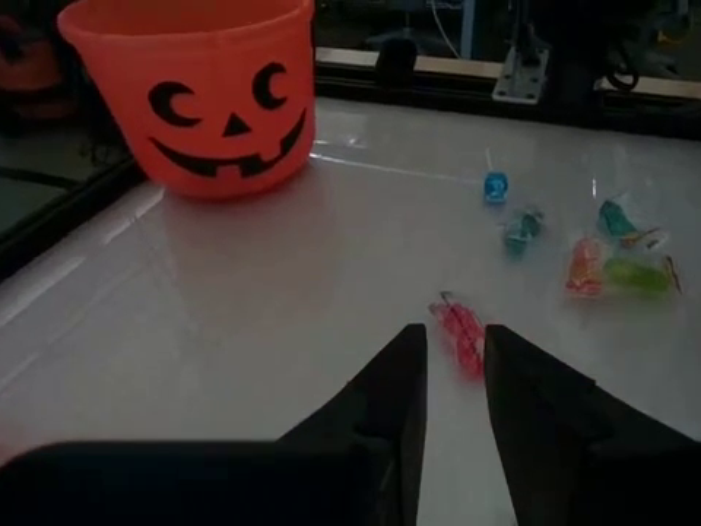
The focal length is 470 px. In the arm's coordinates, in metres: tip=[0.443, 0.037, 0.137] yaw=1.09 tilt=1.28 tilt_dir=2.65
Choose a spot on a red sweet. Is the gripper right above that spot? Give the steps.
Red sweet: pixel (457, 329)
Spot straight below the gripper: below the image
Error right in the image ≈ 0.016 m
Error up in the image ≈ 0.126 m
Image right, in the arm's axes = (cos(yaw), sin(yaw)) = (cos(1.09), sin(1.09)) = (0.462, 0.887)
Image up, in the arm's axes = (-sin(yaw), cos(yaw)) = (-0.887, 0.462)
Move = error right * image right + error up * image up = 0.016 * (0.462, 0.887) + 0.126 * (-0.887, 0.462) = (-0.104, 0.072) m
New position = tip + move = (0.443, 0.037) + (-0.104, 0.072) = (0.339, 0.109) m
Distance to move = sqrt((-0.104)^2 + 0.072^2) = 0.126 m
Lined up (within 0.02 m)? 0.126 >= 0.02, so no
